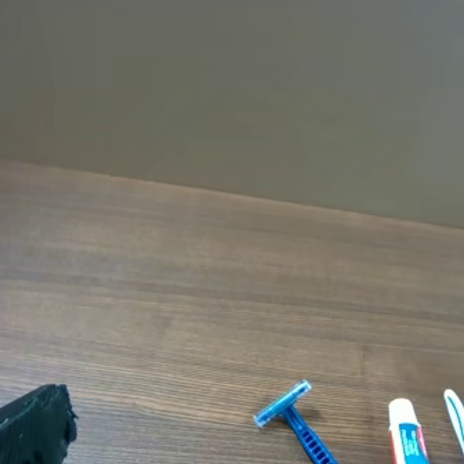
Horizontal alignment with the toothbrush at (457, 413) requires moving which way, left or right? Right, judging by the image.
